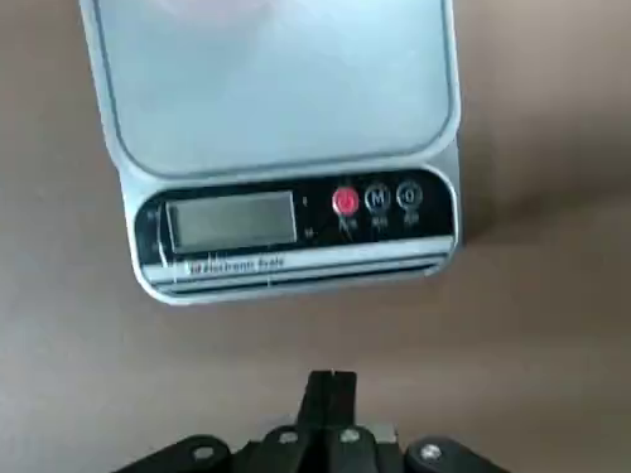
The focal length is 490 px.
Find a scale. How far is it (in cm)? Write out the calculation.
Pixel: (284, 81)
Edges: (102, 119), (460, 89)
Apparent span = sqrt((460 - 102)**2 + (119 - 89)**2) = 359 px
Real span ~ 14.4 cm
Distance = focal length * real span / apparent span = 490 * 14.4 / 359 = 19.7 cm
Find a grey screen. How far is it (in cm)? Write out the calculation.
Pixel: (234, 221)
Edges: (171, 228), (294, 216)
Apparent span = sqrt((294 - 171)**2 + (228 - 216)**2) = 124 px
Real span ~ 5.4 cm
Distance = focal length * real span / apparent span = 490 * 5.4 / 124 = 21.3 cm
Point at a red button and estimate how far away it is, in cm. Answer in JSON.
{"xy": [345, 201], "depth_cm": 22.1}
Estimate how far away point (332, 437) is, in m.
0.11
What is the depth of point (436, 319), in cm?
25.5
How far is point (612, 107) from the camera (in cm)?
25.0
